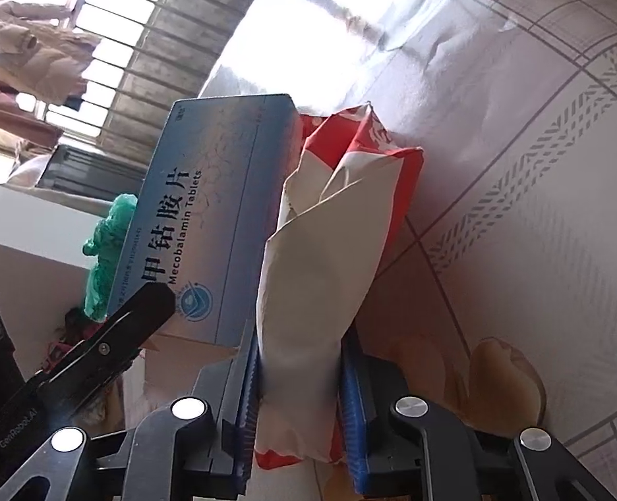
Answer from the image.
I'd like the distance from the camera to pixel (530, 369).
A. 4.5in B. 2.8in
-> A. 4.5in
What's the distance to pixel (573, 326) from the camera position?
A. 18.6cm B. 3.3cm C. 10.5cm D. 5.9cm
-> C. 10.5cm
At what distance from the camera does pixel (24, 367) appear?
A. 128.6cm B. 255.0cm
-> A. 128.6cm
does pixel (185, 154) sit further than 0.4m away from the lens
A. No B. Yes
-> A. No
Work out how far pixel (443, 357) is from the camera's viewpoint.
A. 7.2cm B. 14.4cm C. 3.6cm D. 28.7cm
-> B. 14.4cm
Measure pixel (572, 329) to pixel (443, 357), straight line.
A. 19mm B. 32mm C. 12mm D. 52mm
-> D. 52mm
